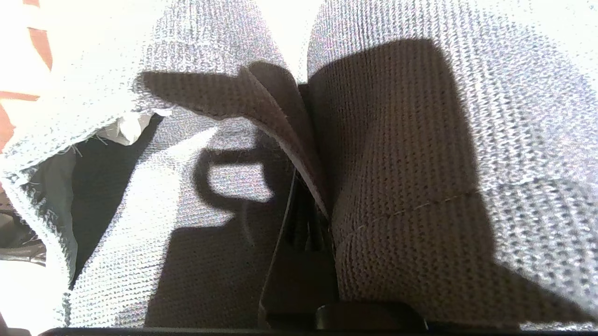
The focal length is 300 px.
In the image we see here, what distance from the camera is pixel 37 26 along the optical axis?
40.5 centimetres

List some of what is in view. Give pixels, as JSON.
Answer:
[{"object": "slippers", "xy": [397, 163]}]

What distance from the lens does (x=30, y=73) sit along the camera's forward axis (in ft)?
1.410

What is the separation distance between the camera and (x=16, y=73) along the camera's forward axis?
16.86 inches
